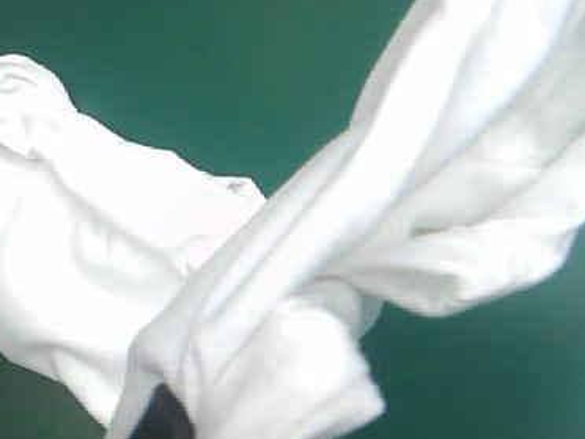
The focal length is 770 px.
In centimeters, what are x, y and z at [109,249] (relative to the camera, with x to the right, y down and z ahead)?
(-9.6, 1.6, 40.1)

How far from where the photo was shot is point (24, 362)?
0.403 metres

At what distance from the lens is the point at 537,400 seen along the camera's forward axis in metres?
0.325

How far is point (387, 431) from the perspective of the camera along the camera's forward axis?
1.109 ft

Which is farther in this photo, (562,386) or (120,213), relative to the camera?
(120,213)

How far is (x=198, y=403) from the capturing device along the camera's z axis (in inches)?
4.00

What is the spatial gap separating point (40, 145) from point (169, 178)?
0.274 feet

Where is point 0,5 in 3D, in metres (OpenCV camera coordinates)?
(-0.189, -0.139, 0.492)

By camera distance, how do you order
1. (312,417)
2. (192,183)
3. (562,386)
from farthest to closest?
(192,183), (562,386), (312,417)

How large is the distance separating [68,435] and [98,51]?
0.726 ft

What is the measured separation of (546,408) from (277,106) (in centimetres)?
19.1

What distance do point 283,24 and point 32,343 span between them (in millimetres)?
215

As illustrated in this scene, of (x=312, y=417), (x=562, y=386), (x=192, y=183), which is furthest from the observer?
(x=192, y=183)

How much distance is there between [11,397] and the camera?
0.404 metres

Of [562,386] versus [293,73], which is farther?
[293,73]

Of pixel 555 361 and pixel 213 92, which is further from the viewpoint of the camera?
pixel 213 92

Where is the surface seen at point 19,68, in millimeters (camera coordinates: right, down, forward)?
(-159, -88, 443)

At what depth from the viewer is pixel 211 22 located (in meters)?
0.434

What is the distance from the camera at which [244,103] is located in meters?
0.412

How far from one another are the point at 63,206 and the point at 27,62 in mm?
98

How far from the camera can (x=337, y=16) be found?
408 millimetres

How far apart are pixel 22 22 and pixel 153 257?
0.197m

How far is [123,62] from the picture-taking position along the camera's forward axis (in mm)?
447
